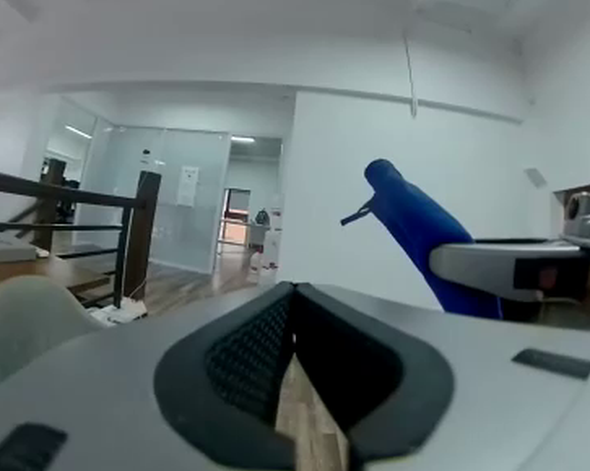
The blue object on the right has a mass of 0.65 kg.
Estimate how far from the lens the spot at pixel 273,10 is.
Answer:
around 1.68 metres
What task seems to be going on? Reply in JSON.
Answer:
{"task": "unclear", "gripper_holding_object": false, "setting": "indoor office-like room"}
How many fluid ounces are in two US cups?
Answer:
Two US cups equal 16 US fluid ounces.
Which is farther away in this picture, the spot at pixel 423,231 or the spot at pixel 455,195?
Answer:
the spot at pixel 455,195
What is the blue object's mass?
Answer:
0.65 kg
How far is the spot at pixel 304,205 from where the picture was taken?
Answer:
around 1.87 metres
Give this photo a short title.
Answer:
Gripper's view of an office interior
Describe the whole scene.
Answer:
A gripper with black jaws is in the foreground of a bright, white-walled room with a wood-look floor. A blue object leans at an angle on the right, and a dark railing stands on the left. Behind them, glass panels and an opening lead to another room.
